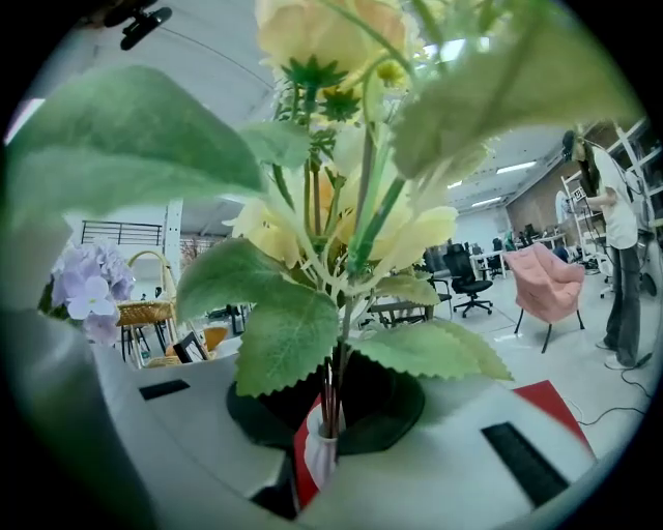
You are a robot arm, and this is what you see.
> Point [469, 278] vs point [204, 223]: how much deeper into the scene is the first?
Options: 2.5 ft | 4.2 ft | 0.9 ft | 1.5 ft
4.2 ft
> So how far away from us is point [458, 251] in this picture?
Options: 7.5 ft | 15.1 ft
7.5 ft
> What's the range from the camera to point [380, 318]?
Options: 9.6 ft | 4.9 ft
4.9 ft
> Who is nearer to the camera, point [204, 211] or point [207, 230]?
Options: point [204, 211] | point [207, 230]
point [204, 211]
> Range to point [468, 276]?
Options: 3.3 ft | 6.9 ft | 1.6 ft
6.9 ft
